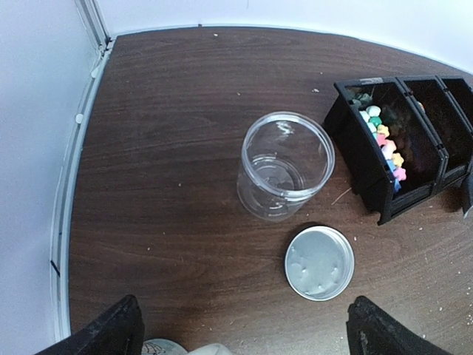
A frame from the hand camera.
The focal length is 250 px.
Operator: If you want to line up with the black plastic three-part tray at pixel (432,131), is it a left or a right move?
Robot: right
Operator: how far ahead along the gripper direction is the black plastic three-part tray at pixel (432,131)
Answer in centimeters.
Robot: 21.6
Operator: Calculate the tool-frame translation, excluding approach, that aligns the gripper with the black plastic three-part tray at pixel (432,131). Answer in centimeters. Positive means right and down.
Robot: [25.9, -4.3]
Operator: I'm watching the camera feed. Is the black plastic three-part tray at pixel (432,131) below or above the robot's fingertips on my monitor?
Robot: above
